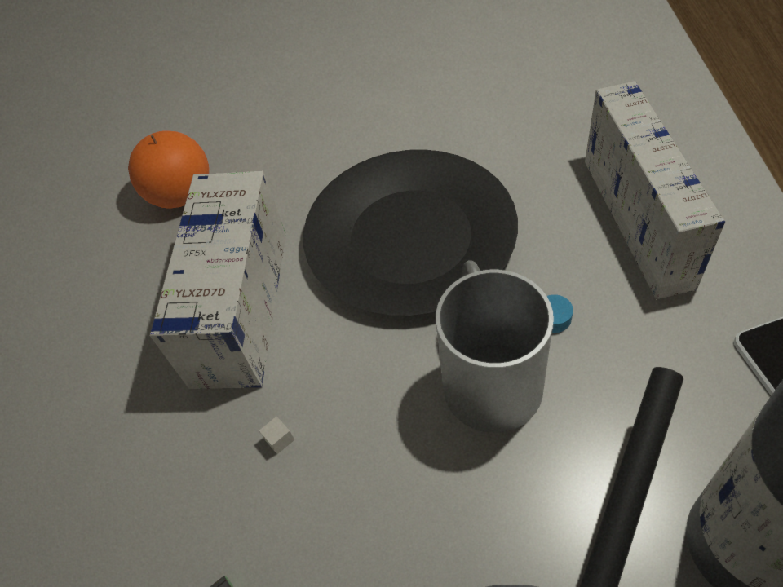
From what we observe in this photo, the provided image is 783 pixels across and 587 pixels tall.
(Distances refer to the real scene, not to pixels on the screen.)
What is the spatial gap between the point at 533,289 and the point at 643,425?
120mm

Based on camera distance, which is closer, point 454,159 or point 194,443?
point 194,443

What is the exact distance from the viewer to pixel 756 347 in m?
0.576

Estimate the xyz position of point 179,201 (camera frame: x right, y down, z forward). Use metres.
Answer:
(-0.215, -0.093, 0.719)

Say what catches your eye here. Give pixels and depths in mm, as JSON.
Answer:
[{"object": "plate", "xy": [407, 229], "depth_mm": 693}, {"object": "mug", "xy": [493, 334], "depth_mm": 595}]

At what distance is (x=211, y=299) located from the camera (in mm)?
561

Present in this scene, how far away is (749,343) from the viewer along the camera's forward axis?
1.897 feet

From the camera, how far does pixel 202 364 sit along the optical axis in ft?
1.915

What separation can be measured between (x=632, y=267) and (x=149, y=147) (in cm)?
47.5

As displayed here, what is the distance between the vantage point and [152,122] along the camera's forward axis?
0.836 meters

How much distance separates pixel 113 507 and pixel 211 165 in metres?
0.379

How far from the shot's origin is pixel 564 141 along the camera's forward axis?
74.4cm

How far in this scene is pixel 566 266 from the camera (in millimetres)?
652

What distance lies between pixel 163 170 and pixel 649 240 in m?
0.458

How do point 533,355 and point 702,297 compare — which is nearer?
point 533,355

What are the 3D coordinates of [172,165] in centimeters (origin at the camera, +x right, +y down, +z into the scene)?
(-21.4, -12.6, 69.5)

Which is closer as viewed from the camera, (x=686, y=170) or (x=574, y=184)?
(x=686, y=170)

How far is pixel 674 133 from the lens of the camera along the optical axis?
2.406 ft
